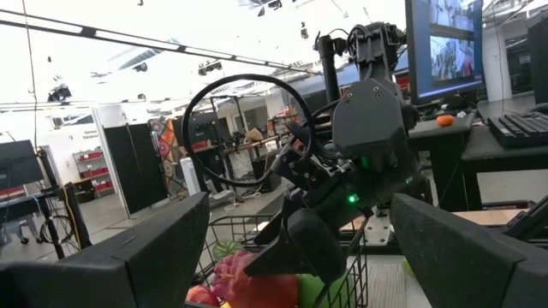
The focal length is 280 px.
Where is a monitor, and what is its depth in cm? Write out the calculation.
Location: (20, 166)
Opposite edges: (12, 142), (22, 184)
Span in the image = √((22 - 12)² + (184 - 142)²) = 43 px
Actual span ≈ 38.4 cm
Distance from the camera = focal length × actual span / span in the image = 280 × 38.4 / 43 = 250.0 cm
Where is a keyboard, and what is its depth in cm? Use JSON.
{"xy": [518, 129], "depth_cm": 74.8}
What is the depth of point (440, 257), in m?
0.079
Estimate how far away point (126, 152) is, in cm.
459.8
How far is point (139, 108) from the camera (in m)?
5.013
